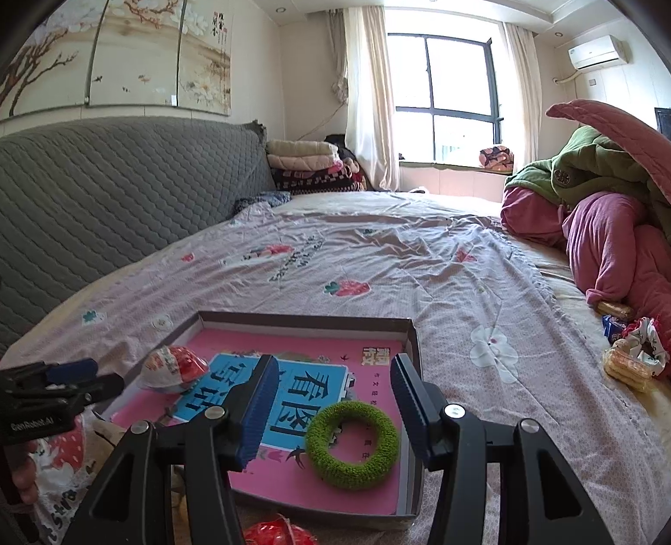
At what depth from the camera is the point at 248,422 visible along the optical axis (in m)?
0.070

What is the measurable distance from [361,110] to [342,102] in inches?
9.63

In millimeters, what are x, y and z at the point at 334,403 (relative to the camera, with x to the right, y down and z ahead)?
(-1, 119, 223)

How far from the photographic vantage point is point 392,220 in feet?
2.682

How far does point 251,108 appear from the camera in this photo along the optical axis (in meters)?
1.890

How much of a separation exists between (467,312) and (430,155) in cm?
331.7

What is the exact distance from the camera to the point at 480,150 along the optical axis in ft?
7.573

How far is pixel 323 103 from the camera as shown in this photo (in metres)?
2.391

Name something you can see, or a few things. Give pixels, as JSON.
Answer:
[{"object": "green ring", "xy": [352, 439]}]

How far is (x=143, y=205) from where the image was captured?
766 millimetres

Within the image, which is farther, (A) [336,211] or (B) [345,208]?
(B) [345,208]

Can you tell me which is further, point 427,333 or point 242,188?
point 242,188

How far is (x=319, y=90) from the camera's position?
7.686 ft

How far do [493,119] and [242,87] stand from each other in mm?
3001

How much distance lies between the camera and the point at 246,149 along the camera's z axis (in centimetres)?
151.2

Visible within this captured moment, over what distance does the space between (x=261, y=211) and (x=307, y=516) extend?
3.516 ft

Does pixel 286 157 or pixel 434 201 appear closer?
pixel 434 201

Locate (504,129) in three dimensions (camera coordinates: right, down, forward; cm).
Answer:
(213.6, -187.3, 254.6)
